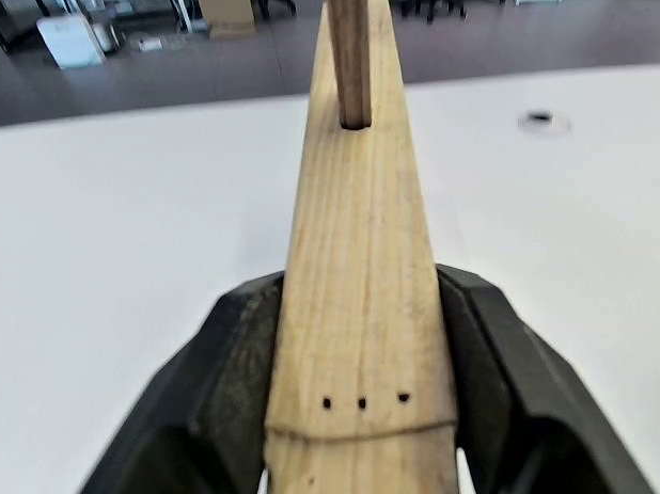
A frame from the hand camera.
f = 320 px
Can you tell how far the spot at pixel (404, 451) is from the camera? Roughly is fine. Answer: Approx. 6 centimetres.
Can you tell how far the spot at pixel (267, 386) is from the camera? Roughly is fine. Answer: Approx. 7 centimetres.
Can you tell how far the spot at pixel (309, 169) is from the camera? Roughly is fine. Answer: Approx. 11 centimetres.
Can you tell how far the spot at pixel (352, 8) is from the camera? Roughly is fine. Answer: Approx. 9 centimetres.
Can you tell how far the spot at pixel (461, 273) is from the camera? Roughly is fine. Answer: Approx. 8 centimetres.
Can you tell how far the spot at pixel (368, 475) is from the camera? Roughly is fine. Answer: Approx. 6 centimetres.
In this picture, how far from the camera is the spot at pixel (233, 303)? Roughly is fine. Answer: Approx. 7 centimetres.
